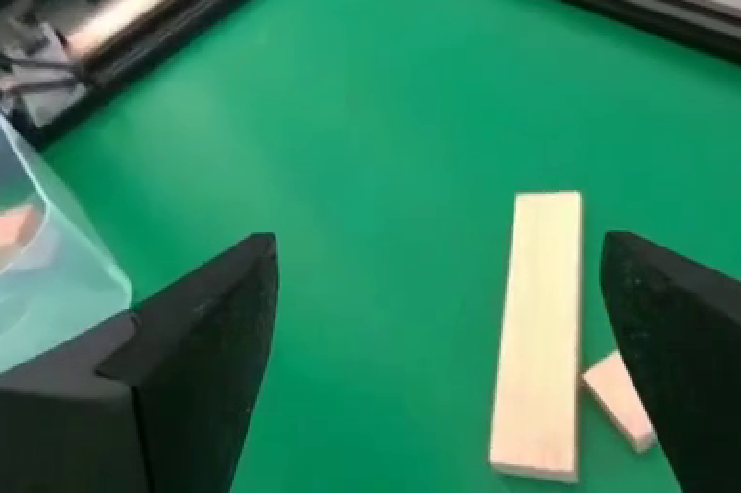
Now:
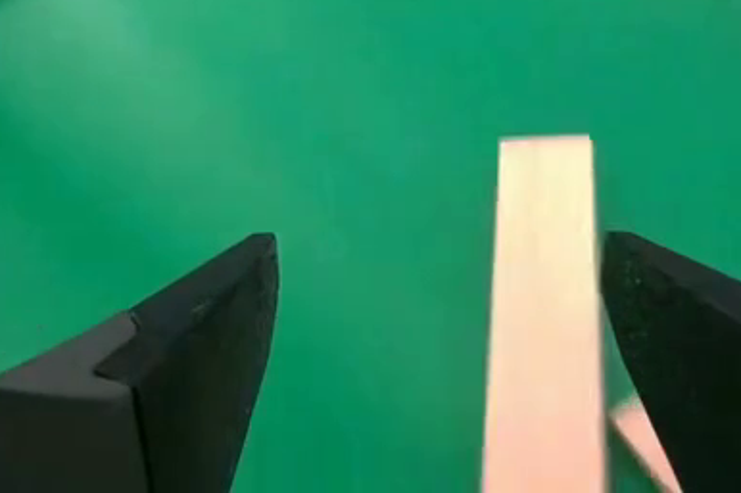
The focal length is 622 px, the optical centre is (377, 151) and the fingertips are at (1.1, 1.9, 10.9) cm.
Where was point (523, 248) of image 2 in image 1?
[528, 272]
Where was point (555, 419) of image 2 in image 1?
[541, 397]
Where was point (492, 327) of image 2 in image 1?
[503, 332]
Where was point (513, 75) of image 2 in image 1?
[530, 151]
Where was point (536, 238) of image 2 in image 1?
[538, 266]
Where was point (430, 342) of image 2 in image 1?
[459, 341]
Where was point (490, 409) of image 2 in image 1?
[498, 400]
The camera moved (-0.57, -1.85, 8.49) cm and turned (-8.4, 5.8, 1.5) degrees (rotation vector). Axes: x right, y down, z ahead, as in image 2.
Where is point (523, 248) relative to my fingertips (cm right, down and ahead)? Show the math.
In image 1: (528, 272)
Lens distortion: small
Without the rotation = (528, 272) rotated by (8.4, -5.8, -1.5) degrees = (462, 175)
Shift in y = 175 - 248 = -73 px
Pixels from centre = 175 - 151 = 24 px
Depth = (focal length × move down - pixels from centre × move ahead) / shift = (622 × (-1.85) - 24 × 8.49) / (-73) = (-1150.7 - 203.76) / (-73) = -1354.46 / (-73) = 18.6 cm
Right of the camera = (x - centre x) × depth / focal length = (523 - 377) × 18.6 / 622 = 4.4 cm
Down from the camera = (y - centre y) × depth / focal length = (248 - 151) × 18.6 / 622 = 2.9 cm
Offset = (right, down, depth) - fingertips = (4.4, 2.9, 18.6) - (1.1, 1.9, 10.9) = (3.3, 1.0, 7.7) cm
Between the fingers? no
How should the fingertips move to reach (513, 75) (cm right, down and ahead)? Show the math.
In image 1: (530, 151)
Lens distortion: small
Without the rotation = (530, 151) rotated by (8.4, -5.8, -1.5) degrees = (465, 57)
Shift in x = 465 - 513 = -48 px
Pixels from centre = 465 - 377 = 88 px
Depth = (focal length × move right - pixels from centre × move ahead) / shift = (622 × (-0.57) - 88 × 8.49) / (-48) = (-354.54 - 747.12) / (-48) = -1101.66 / (-48) = 23.0 cm
Right of the camera = (x - centre x) × depth / focal length = (513 - 377) × 23.0 / 622 = 5.0 cm
Down from the camera = (y - centre y) × depth / focal length = (75 - 151) × 23.0 / 622 = -2.8 cm
Offset = (right, down, depth) - fingertips = (5.0, -2.8, 23.0) - (1.1, 1.9, 10.9) = (3.9, -4.7, 12.1) cm
Between the fingers? no
